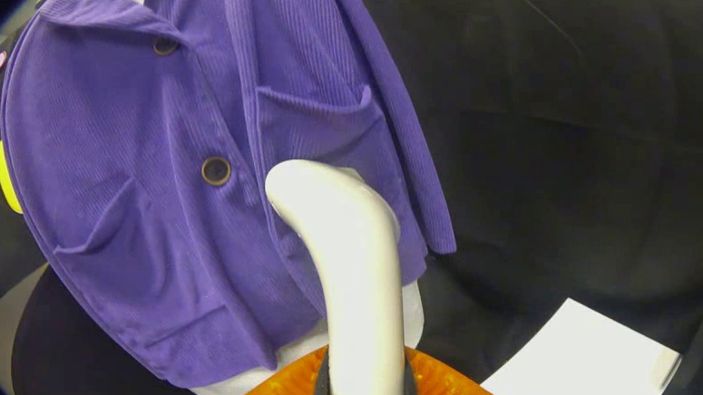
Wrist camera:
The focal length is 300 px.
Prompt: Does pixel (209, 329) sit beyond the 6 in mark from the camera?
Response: yes

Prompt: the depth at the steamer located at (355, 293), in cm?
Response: It's about 11.1 cm away.

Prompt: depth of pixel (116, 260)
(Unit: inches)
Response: Estimated at 7.3 in.

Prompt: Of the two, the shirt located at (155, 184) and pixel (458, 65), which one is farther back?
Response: That's pixel (458, 65).

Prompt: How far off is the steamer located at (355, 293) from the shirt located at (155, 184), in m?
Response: Roughly 0.185 m.

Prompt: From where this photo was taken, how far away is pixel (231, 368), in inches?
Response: Close to 9.1 in.

